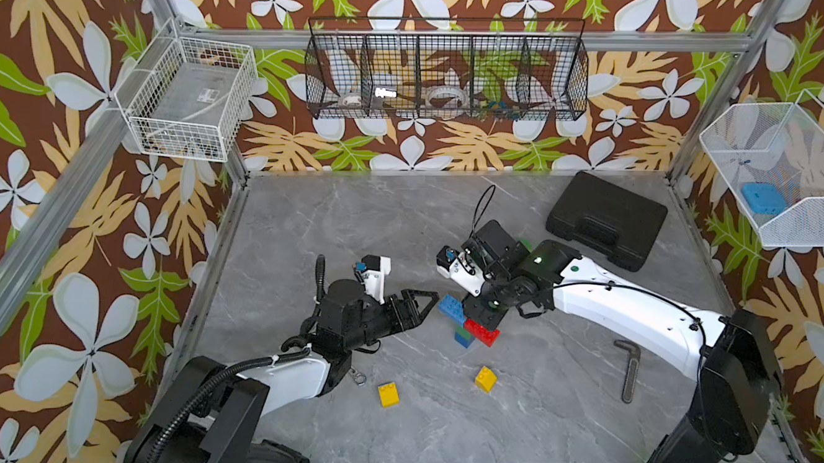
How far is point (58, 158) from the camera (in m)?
0.65
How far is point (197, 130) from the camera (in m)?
0.77
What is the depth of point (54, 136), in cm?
65.2
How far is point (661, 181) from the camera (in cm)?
124.0
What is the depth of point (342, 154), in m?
1.23
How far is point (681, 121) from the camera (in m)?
1.14
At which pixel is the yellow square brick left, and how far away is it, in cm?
(389, 393), 84.6 cm
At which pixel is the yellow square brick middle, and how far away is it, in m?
(486, 379), 0.868 m
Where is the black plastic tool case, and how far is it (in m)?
(592, 207), 1.104 m
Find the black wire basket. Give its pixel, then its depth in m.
(535, 70), 0.990 m
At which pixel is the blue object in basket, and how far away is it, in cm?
(764, 199), 82.5 cm
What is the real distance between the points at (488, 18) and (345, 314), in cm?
64.7
